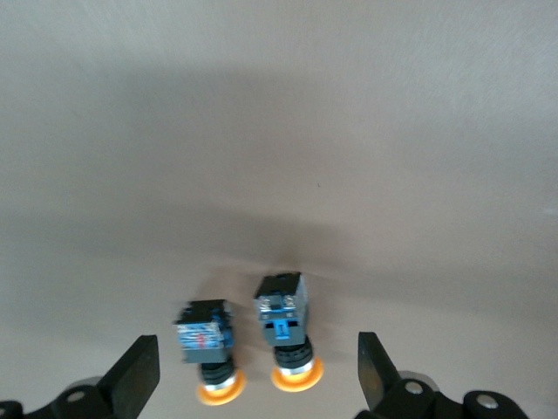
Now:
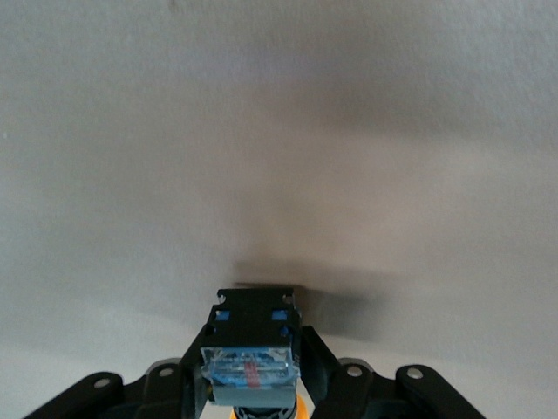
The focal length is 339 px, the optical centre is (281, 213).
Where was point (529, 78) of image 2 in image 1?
[292, 217]
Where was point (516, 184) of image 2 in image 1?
[301, 256]
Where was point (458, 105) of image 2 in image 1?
[270, 225]
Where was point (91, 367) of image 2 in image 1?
[97, 368]
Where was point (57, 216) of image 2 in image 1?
[97, 269]
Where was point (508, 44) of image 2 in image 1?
[282, 206]
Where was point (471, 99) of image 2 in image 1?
[275, 223]
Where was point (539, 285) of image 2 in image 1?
[327, 303]
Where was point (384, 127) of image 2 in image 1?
[245, 232]
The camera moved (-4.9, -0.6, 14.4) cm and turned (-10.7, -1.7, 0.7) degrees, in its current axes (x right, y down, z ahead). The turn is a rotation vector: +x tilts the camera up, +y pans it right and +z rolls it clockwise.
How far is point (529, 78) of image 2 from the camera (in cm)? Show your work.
In image 1: (292, 217)
Lens distortion: small
With the camera's turn undone = (292, 217) rotated by (10.7, 1.7, -0.7) degrees = (302, 153)
Parallax in x = 302 - 529 = -227 px
Pixels from centre = 302 - 281 = 21 px
Depth = (focal length * move right - pixels from centre * move ahead) / parallax = (339 * (-4.9) - 21 * 14.4) / (-227) = (-1661.1 - 302.4) / (-227) = -1963.5 / (-227) = 8.6 cm
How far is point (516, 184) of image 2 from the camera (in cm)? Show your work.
In image 1: (301, 256)
Lens distortion: small
With the camera's turn undone = (301, 256) rotated by (10.7, 1.7, -0.7) degrees = (311, 192)
Parallax in x = 311 - 516 = -205 px
Pixels from centre = 311 - 281 = 30 px
Depth = (focal length * move right - pixels from centre * move ahead) / parallax = (339 * (-4.9) - 30 * 14.4) / (-205) = (-1661.1 - 432) / (-205) = -2093.1 / (-205) = 10.2 cm
